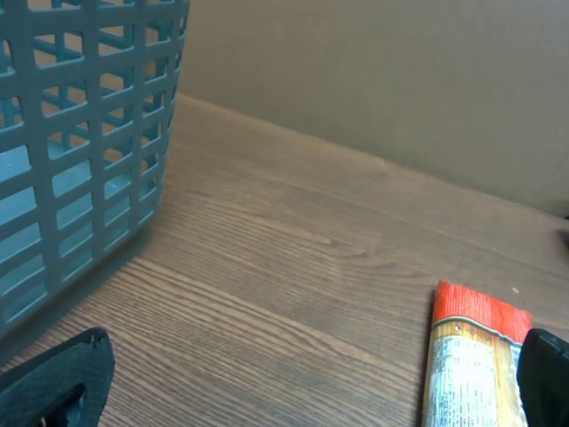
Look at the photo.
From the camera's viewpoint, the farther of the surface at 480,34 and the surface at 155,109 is the surface at 480,34.
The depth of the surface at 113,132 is twenty-three centimetres.
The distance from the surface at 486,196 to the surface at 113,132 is fifty-two centimetres.
